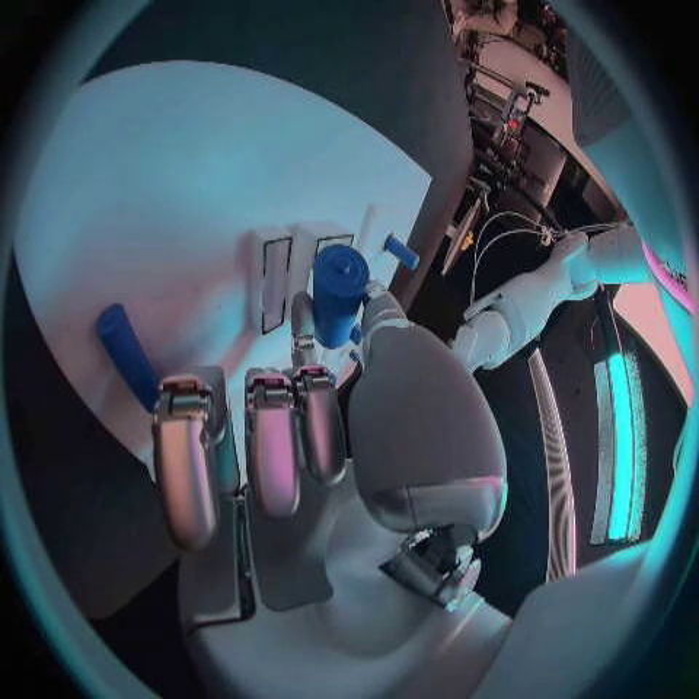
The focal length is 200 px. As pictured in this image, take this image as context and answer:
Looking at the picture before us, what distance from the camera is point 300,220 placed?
0.376 ft

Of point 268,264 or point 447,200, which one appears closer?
point 268,264

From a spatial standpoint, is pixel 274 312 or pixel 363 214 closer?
pixel 274 312

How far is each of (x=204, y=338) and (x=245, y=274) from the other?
0.040 meters

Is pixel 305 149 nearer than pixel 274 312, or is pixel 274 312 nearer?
pixel 305 149

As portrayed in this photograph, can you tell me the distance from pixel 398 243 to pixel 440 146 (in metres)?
0.160

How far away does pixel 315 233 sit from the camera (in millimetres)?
111

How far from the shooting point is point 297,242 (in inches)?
4.19

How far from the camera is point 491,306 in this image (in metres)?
0.328

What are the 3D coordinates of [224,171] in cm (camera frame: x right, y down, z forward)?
(-5.3, -6.3, 6.3)

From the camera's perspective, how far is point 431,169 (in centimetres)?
22.5

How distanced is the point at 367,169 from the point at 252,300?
0.122 m

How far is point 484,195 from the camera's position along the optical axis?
3.102 feet

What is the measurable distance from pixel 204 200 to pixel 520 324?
47.1cm

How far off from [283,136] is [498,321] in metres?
0.403

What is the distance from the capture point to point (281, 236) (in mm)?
96

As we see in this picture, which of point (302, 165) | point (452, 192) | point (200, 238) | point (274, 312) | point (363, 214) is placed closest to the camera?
point (200, 238)

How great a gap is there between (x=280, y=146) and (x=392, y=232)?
18.2 cm

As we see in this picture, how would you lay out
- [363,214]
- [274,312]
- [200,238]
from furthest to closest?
[363,214]
[274,312]
[200,238]

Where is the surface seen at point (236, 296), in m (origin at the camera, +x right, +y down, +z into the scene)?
(-0.065, -0.025, 0.106)

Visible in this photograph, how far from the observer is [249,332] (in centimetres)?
13.1

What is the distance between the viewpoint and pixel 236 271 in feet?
0.320

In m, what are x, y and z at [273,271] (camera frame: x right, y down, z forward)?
(-0.041, -0.035, 0.105)
